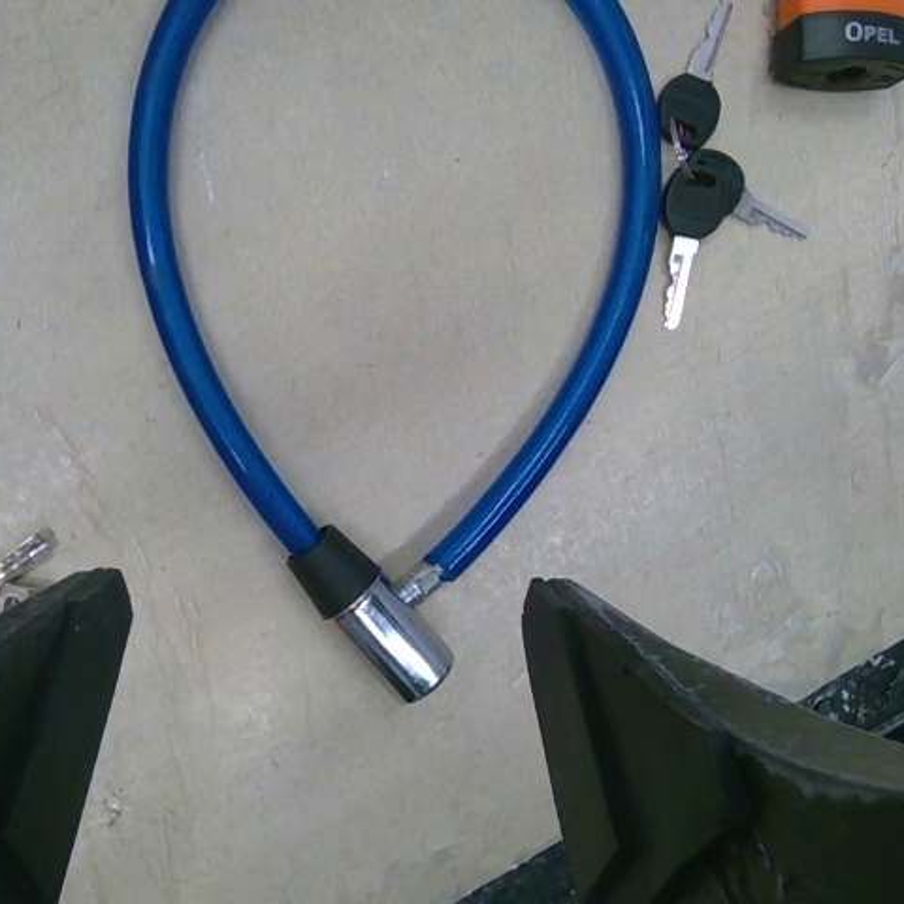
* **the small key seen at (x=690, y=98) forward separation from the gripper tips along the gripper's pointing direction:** 19.1 centimetres
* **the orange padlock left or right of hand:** right
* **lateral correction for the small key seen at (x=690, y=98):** right
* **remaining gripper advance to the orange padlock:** 19.1 centimetres
